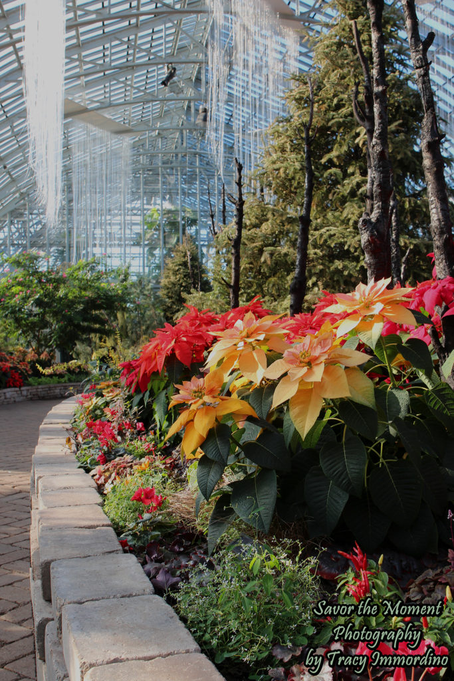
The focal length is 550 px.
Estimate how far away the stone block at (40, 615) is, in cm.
153.3
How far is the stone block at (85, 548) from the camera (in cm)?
153.0
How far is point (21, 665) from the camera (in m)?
1.66
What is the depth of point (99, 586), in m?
1.27
